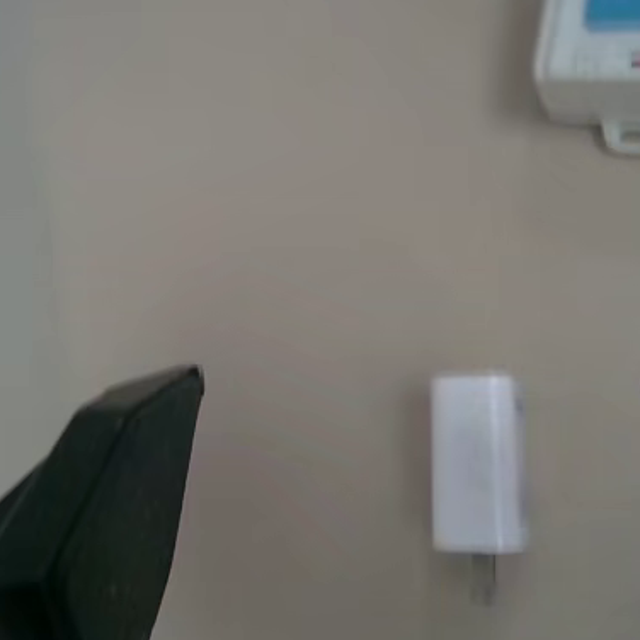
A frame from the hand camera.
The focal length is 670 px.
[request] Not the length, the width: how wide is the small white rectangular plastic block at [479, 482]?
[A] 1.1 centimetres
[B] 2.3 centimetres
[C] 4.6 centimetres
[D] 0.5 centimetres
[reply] [B]
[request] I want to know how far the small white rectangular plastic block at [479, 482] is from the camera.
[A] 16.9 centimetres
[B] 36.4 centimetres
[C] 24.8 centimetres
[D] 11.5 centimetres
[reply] [A]
